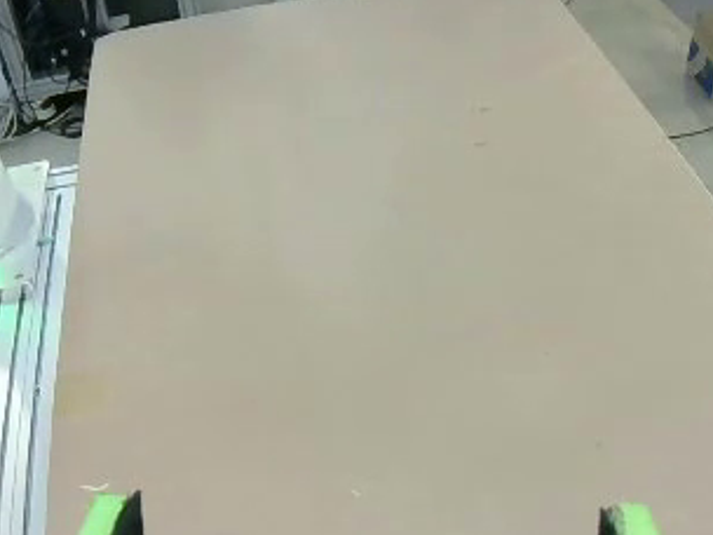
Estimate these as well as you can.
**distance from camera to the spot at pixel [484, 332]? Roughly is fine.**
About 65cm.

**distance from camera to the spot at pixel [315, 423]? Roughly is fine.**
About 60cm.

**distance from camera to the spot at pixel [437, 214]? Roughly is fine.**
About 75cm.

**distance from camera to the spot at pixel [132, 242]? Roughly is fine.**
About 75cm.

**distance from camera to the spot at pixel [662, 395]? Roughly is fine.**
About 59cm.

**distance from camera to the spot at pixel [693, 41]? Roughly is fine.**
About 241cm.

